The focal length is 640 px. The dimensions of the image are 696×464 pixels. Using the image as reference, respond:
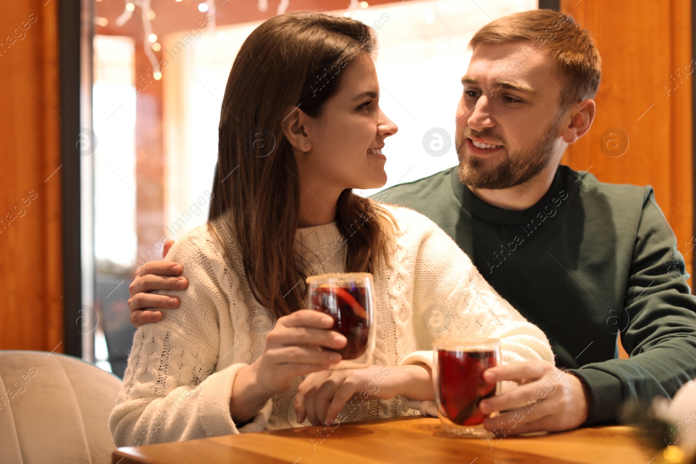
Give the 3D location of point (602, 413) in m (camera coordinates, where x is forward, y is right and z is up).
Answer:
(1.16, 0.46, -0.33)

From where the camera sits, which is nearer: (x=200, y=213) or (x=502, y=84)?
(x=502, y=84)

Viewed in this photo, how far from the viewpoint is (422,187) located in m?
2.25

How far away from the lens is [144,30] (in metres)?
3.35

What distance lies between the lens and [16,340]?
323 centimetres

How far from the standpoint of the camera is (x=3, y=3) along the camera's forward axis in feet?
10.4

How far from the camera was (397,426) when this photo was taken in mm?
1157

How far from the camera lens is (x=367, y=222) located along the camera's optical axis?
5.50 feet

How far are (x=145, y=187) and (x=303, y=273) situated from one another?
2.14 meters

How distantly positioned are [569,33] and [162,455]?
5.98ft

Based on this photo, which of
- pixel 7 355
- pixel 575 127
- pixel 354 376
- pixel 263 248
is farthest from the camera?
pixel 575 127

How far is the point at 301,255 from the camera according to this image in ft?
5.20

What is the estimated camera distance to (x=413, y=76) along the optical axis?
2805 mm

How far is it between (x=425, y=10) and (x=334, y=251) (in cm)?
163

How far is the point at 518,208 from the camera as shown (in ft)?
6.76

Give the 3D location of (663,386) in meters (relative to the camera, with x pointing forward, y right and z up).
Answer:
(1.37, 0.68, -0.33)

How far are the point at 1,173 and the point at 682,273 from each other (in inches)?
120

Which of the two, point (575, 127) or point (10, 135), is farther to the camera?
point (10, 135)

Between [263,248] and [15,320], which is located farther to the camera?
[15,320]

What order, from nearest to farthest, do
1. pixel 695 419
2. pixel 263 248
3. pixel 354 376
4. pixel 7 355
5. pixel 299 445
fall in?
pixel 695 419 → pixel 299 445 → pixel 354 376 → pixel 263 248 → pixel 7 355

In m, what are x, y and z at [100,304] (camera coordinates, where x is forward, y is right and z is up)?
(3.42, -1.33, -0.39)

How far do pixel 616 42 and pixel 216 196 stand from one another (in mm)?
1708

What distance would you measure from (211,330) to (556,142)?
4.34ft
